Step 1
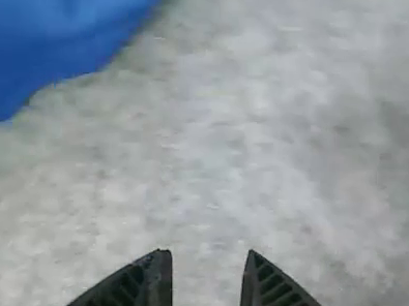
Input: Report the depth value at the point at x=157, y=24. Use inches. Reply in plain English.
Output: The point at x=157, y=24 has a depth from the camera of 9.0 inches.
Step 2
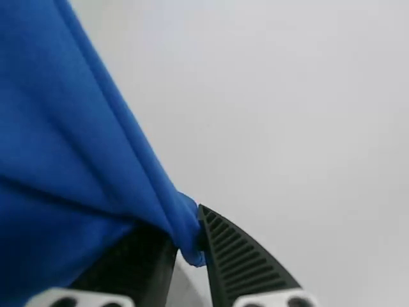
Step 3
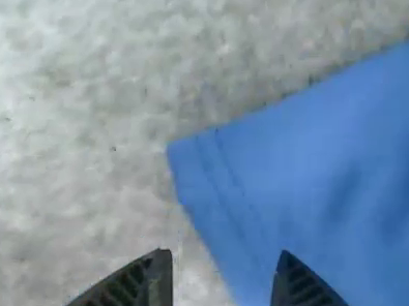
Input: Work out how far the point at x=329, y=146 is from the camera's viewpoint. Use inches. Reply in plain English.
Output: The depth of the point at x=329, y=146 is 5.3 inches.
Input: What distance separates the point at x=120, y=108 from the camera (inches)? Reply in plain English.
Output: As far as I can tell, the point at x=120, y=108 is 5.3 inches from the camera.
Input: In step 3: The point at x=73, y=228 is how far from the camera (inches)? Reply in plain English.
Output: From where the picture was taken, the point at x=73, y=228 is about 6.0 inches away.
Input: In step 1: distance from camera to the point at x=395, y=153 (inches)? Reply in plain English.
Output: The range from the camera to the point at x=395, y=153 is 9.8 inches.
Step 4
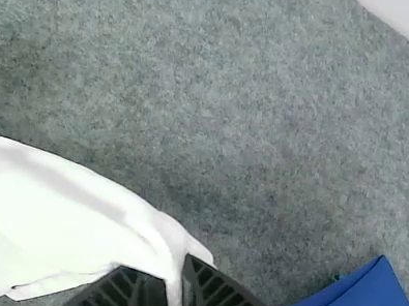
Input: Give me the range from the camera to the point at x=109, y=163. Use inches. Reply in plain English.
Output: In this image, the depth of the point at x=109, y=163 is roughly 13.3 inches.
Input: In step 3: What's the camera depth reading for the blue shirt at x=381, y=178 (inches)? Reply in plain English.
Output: Measured from the camera, the blue shirt at x=381, y=178 is 5.4 inches away.
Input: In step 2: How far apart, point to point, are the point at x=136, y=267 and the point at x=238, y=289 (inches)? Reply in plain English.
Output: The distance separating the point at x=136, y=267 and the point at x=238, y=289 is roughly 1.3 inches.
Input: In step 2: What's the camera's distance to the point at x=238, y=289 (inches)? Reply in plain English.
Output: Measured from the camera, the point at x=238, y=289 is 3.2 inches away.
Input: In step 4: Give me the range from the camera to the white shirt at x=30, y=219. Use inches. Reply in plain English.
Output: The white shirt at x=30, y=219 has a depth from the camera of 5.5 inches.
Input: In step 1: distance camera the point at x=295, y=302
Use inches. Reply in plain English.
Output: The depth of the point at x=295, y=302 is 4.3 inches.
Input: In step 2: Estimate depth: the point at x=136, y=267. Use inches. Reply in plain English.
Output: The point at x=136, y=267 has a depth from the camera of 3.5 inches.
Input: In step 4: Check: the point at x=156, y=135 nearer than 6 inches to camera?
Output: nope
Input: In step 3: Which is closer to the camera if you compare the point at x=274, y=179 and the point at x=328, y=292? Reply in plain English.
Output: Weighing the point at x=274, y=179 against the point at x=328, y=292 for camera distance, the nearer is the point at x=328, y=292.
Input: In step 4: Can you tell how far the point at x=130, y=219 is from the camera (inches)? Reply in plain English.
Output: The point at x=130, y=219 has a depth from the camera of 5.5 inches.
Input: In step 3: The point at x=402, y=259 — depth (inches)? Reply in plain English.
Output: The point at x=402, y=259 has a depth from the camera of 5.7 inches.
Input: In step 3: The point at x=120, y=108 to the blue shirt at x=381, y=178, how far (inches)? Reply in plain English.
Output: Measured point to point, the point at x=120, y=108 and the blue shirt at x=381, y=178 are 3.1 inches apart.
